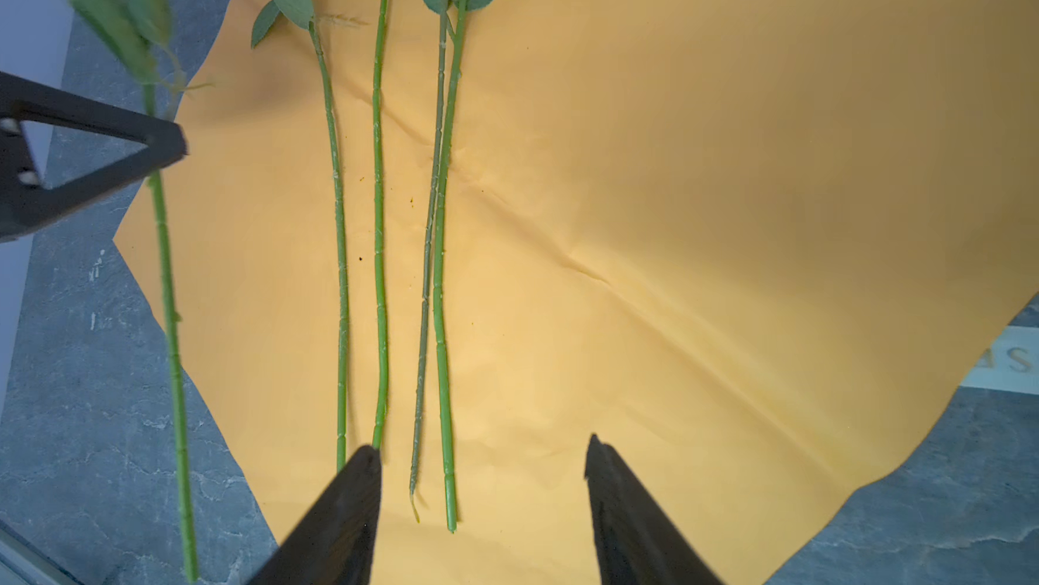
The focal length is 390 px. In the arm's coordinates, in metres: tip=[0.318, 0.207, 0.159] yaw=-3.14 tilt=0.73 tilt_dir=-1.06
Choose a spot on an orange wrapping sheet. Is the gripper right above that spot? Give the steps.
Orange wrapping sheet: pixel (744, 229)
Where the gripper would land: (578, 374)
Error right in the picture ≈ 0.087 m
Error up in the picture ≈ 0.073 m
Picture right, in the arm's axes = (cos(yaw), sin(yaw)) = (cos(-3.14), sin(-3.14)) = (-1.000, -0.002)
Picture up, in the arm's axes = (-sin(yaw), cos(yaw)) = (0.002, -1.000)
Move = error right · picture right + error up · picture up = 0.087 · (-1.000, -0.002) + 0.073 · (0.002, -1.000) = (-0.087, -0.073) m
Target = tip + move = (0.318, 0.207) + (-0.087, -0.073) = (0.231, 0.134) m
Distance to move = √((-0.087)² + (-0.073)²) = 0.114 m
Lined up (within 0.02 m)? 0.114 ≥ 0.02, so no
